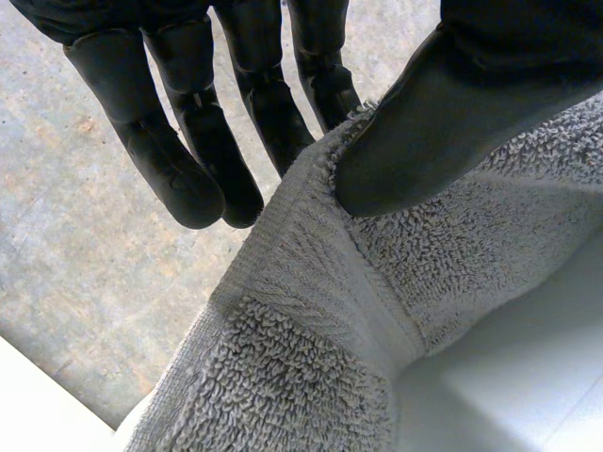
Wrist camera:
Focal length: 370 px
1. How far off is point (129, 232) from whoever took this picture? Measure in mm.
Around 631 mm
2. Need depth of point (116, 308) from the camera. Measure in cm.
Around 63.7 cm
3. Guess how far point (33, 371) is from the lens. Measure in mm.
Around 591 mm
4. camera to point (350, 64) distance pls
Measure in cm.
Around 70.8 cm
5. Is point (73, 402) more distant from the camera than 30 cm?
Yes
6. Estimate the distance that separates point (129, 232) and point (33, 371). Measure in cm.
Around 26.7 cm
